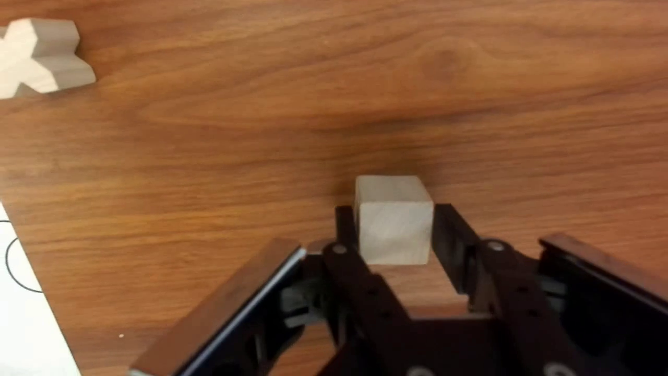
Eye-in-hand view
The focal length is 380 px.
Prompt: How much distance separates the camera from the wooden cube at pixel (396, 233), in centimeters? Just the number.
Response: 14.8

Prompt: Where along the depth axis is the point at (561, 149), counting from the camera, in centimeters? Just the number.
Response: 16.8

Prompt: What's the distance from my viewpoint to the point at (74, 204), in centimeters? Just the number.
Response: 18.2

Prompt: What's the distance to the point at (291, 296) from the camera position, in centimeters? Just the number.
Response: 11.5

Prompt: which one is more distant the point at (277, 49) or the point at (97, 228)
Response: point at (97, 228)

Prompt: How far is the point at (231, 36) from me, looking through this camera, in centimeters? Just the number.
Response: 15.4

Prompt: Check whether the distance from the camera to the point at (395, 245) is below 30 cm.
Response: Yep.

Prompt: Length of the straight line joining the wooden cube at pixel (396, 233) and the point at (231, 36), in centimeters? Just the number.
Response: 10.2

